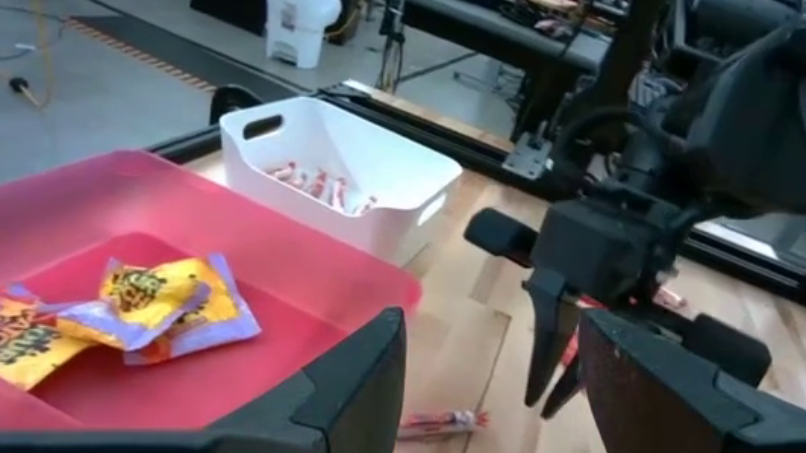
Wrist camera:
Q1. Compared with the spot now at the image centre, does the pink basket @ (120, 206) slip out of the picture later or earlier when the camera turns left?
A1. later

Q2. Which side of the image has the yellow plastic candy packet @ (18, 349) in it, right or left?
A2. left

